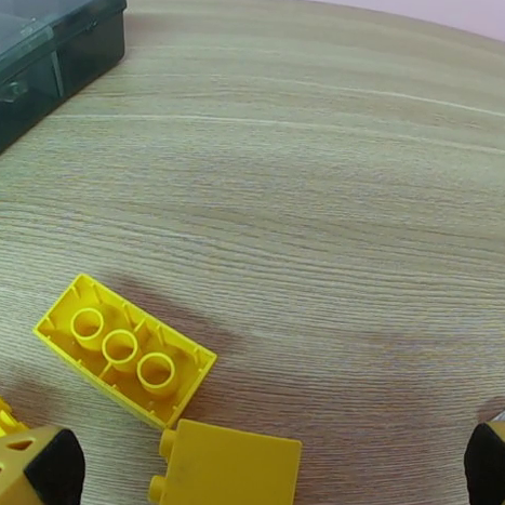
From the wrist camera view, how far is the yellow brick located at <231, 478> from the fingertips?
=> Something like 1.5 inches.
